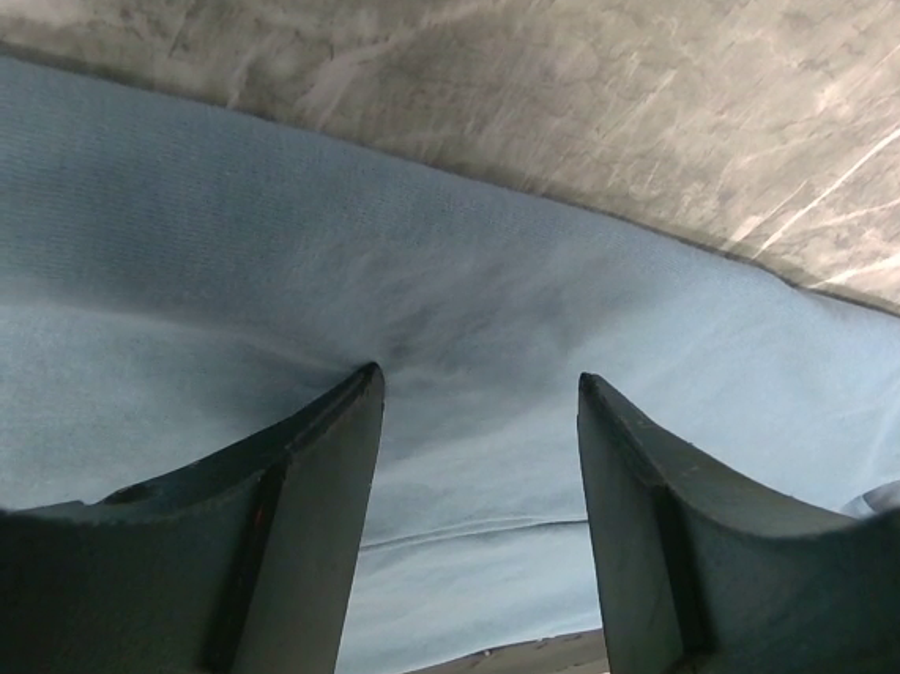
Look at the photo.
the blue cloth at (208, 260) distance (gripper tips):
67 mm
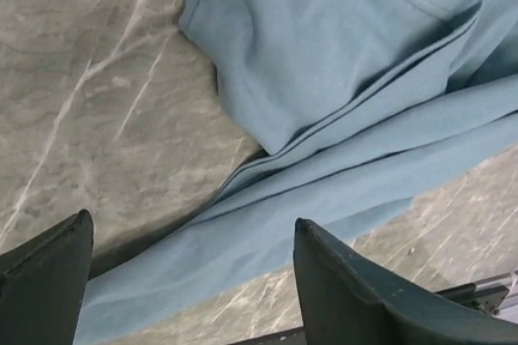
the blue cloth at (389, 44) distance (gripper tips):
158 mm
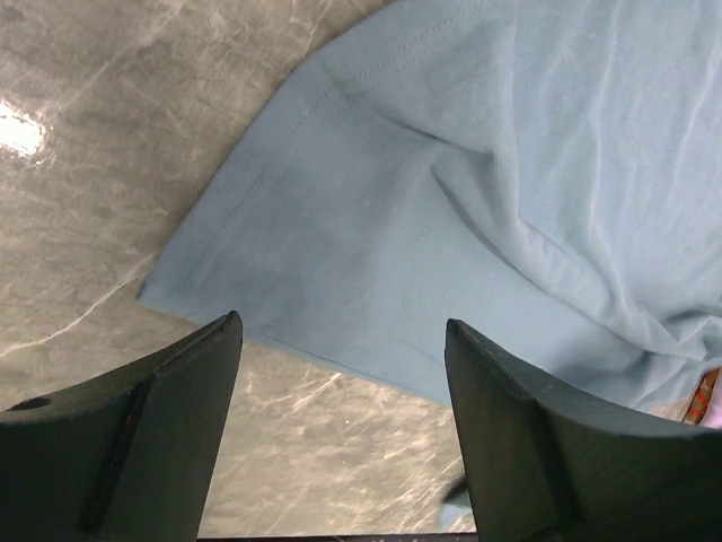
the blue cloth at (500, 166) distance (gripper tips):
112 mm
